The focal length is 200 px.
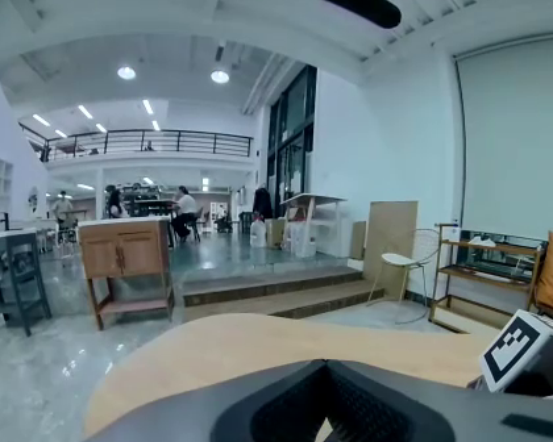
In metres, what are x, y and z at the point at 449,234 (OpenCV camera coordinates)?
(1.229, 0.045, 1.100)

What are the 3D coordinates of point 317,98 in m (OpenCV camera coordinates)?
(0.667, -2.329, 3.532)

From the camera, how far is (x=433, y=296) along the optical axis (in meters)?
1.156

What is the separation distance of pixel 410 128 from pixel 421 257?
4.419 ft

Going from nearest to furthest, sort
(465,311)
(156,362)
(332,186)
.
(156,362) < (465,311) < (332,186)

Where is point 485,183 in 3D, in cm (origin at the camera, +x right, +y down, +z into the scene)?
(174.6, -44.1, 116.9)

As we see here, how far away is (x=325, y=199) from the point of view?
2398mm

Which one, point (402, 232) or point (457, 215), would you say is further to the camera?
point (402, 232)

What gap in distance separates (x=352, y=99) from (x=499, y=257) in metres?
2.717

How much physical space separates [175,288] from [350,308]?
63.11 inches

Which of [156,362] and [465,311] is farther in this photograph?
[465,311]

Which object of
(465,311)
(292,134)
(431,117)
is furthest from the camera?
(292,134)

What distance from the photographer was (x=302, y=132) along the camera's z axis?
15.296 ft

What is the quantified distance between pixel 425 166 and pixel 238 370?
2.097 m

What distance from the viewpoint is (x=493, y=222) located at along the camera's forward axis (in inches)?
42.36

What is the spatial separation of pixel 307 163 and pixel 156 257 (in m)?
3.840

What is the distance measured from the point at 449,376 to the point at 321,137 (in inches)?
143.05

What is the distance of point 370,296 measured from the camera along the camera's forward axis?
4.976 ft

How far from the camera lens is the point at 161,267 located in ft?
4.383

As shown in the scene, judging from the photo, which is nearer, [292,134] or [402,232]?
[402,232]

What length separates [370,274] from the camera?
79.68 inches

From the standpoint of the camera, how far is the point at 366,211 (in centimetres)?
229.3

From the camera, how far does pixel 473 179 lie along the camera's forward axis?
1274 mm
